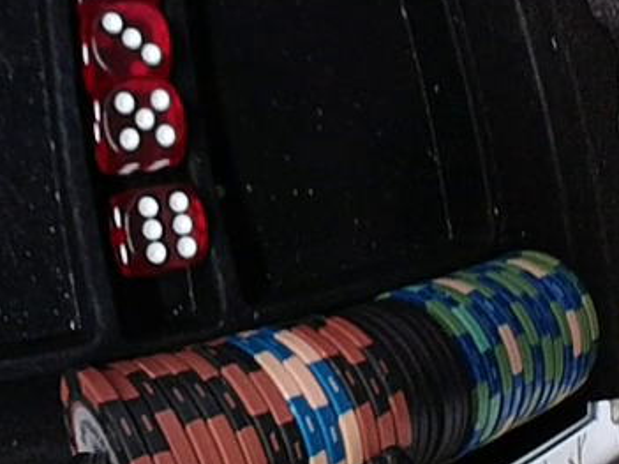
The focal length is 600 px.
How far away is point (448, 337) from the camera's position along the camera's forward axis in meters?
0.114

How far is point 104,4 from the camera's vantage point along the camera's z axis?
0.342 feet

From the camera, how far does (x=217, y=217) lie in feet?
0.377

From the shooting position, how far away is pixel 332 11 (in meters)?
0.144

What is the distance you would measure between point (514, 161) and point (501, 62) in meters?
0.024

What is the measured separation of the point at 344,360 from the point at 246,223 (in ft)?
0.134

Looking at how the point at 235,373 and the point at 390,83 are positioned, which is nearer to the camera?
the point at 235,373

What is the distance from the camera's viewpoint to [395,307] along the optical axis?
4.72 inches

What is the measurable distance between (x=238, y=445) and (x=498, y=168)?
3.66 inches

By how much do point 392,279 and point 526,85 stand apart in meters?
0.056

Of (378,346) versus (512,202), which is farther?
(512,202)

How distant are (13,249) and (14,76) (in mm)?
35

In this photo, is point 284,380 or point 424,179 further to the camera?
point 424,179

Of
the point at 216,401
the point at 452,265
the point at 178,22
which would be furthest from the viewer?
the point at 452,265

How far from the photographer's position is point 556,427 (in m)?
0.139

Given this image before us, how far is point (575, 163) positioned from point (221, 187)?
0.083 meters

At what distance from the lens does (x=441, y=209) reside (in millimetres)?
156

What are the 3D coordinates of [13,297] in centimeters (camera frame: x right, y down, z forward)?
(-5.7, 1.4, 10.7)

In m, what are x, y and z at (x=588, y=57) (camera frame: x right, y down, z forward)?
(0.072, -0.042, 0.138)

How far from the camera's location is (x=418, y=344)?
0.112 m

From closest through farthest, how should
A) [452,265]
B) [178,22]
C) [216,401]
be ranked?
[216,401] → [178,22] → [452,265]

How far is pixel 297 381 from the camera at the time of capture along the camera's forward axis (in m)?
0.100

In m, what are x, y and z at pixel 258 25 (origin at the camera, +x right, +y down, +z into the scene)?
(-0.011, -0.048, 0.134)
